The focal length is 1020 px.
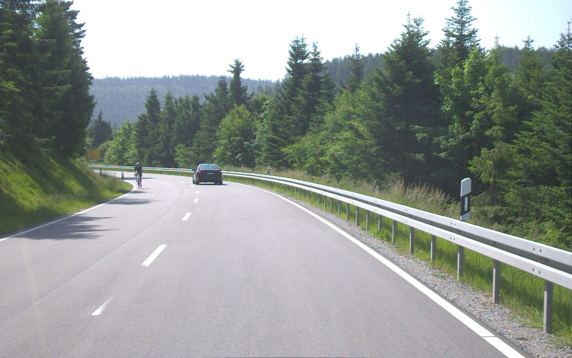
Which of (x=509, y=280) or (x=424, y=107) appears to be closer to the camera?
(x=509, y=280)

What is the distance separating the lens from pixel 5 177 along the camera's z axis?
3651cm

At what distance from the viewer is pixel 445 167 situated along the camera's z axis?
51.3 meters

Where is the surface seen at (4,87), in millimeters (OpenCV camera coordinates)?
(-9348, -2919, 34121)

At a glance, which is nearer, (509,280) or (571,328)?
(571,328)

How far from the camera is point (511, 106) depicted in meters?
44.3

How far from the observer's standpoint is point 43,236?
22.1 m

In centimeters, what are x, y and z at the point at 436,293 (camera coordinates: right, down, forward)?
(178, 137, 1195)

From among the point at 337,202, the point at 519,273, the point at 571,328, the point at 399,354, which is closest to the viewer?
the point at 399,354

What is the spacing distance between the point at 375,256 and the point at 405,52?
36448 mm

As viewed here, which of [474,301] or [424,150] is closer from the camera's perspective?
[474,301]

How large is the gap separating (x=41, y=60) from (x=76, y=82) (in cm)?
944

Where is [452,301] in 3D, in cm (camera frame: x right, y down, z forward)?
(187, 138, 1130)

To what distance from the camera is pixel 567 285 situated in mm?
8786

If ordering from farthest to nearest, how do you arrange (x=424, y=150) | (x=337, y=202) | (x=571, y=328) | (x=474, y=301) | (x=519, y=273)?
(x=424, y=150), (x=337, y=202), (x=519, y=273), (x=474, y=301), (x=571, y=328)

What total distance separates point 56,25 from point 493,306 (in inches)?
2090

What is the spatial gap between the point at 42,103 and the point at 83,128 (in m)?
12.1

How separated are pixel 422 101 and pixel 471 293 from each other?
40316mm

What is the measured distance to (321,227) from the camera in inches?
934

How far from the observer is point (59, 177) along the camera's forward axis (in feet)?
157

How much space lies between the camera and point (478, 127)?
165 ft

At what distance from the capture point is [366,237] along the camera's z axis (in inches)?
815

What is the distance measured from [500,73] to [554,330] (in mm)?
36679
